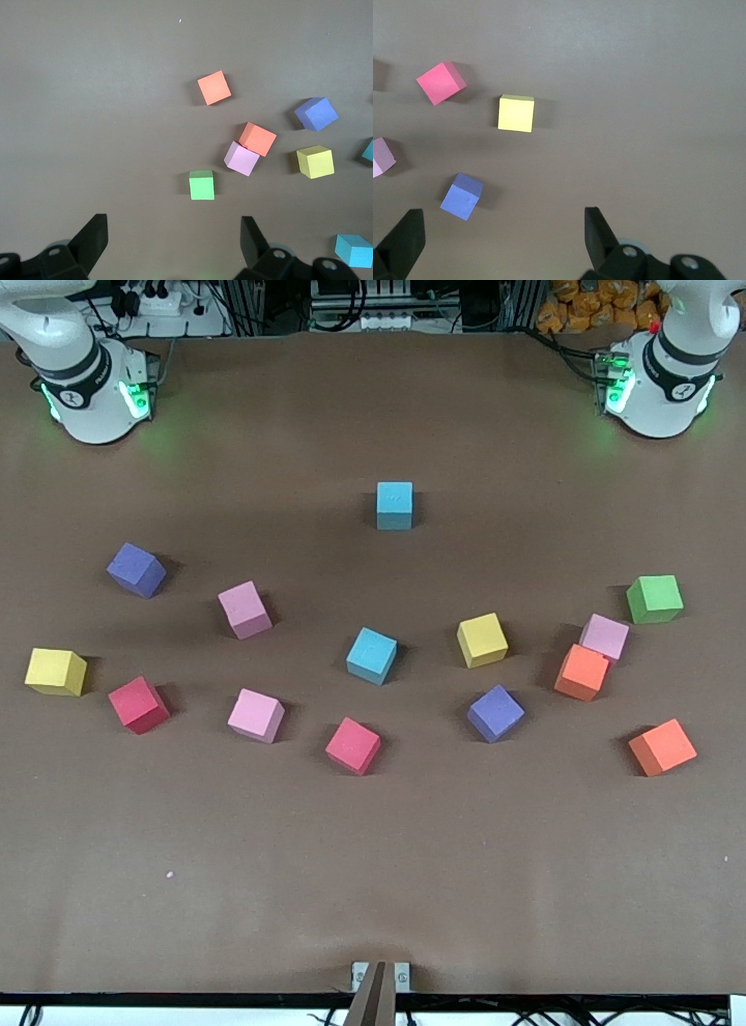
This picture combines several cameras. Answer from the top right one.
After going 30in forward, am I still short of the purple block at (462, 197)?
Nope.
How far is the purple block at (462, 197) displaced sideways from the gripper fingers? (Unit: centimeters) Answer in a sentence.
The side-to-side move that centers the gripper on the purple block at (462, 197) is 10.5cm to the left.
